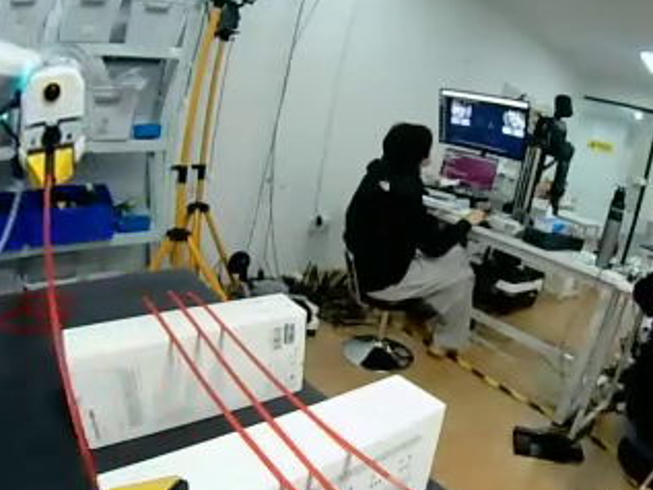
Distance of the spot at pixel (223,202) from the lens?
The spot at pixel (223,202) sits about 265.7 cm away.
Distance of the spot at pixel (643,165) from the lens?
The spot at pixel (643,165) sits about 427.6 cm away.
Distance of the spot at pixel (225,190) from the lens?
The spot at pixel (225,190) sits about 263.8 cm away.
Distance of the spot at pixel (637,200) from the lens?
The spot at pixel (637,200) sits about 416.0 cm away.
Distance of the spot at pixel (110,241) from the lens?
The spot at pixel (110,241) sits about 180.7 cm away.
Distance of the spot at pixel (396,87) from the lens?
The spot at pixel (396,87) sits about 323.6 cm away.
